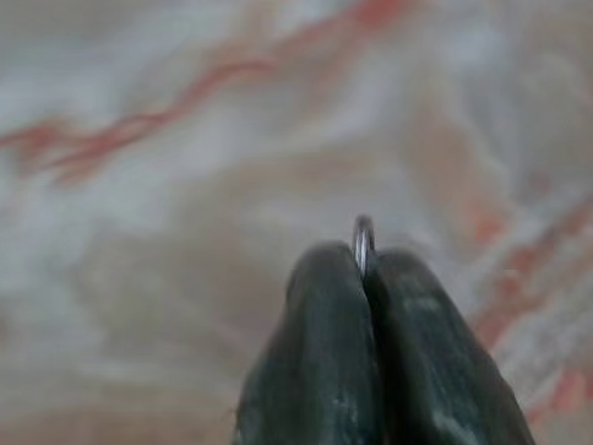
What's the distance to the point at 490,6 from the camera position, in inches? 7.7 inches
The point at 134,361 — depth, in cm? 21.6 centimetres
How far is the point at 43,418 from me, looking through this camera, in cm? 21.5 centimetres
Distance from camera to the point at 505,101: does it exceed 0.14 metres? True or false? True
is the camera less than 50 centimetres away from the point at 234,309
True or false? True
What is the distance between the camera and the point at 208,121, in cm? 18.4 centimetres
